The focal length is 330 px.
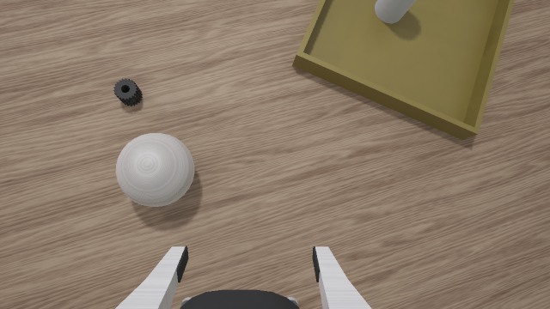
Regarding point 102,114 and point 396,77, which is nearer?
point 102,114

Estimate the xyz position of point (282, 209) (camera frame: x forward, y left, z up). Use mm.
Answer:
(339, -7, -56)

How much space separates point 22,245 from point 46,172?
2.72 inches

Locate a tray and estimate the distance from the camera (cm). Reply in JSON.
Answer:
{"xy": [412, 57], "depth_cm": 38.7}

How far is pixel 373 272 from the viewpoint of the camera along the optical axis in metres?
0.338

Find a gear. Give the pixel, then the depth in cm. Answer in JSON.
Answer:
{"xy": [126, 96], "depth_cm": 32.2}

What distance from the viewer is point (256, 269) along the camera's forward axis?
325 mm

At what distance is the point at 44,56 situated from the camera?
34.0 cm

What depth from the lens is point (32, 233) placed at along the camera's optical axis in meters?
0.308

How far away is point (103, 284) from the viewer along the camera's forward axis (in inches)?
12.06

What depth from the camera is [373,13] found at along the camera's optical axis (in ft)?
1.286

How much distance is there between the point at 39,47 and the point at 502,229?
529 mm

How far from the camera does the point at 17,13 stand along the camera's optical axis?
345 mm

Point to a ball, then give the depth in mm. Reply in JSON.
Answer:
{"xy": [155, 169], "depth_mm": 267}

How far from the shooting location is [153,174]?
267 mm

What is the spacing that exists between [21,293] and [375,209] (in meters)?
0.345

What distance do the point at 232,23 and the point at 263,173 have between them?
0.569 feet

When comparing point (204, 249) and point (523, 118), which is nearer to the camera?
point (204, 249)

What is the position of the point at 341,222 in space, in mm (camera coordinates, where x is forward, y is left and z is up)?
(344, -69, -71)

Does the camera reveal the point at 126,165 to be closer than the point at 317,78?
Yes
